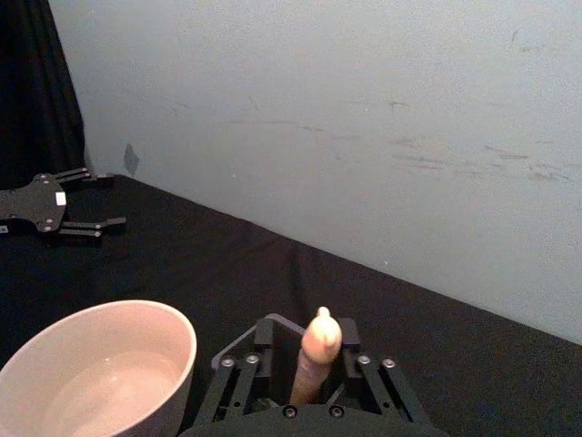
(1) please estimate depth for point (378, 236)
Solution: Maybe 18.9 inches.
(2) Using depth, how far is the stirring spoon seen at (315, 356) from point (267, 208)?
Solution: Roughly 17.9 inches in a straight line.
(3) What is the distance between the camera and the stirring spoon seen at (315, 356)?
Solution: 5.7 inches from the camera.
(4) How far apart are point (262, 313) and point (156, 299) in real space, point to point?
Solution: The distance is about 5.2 inches.
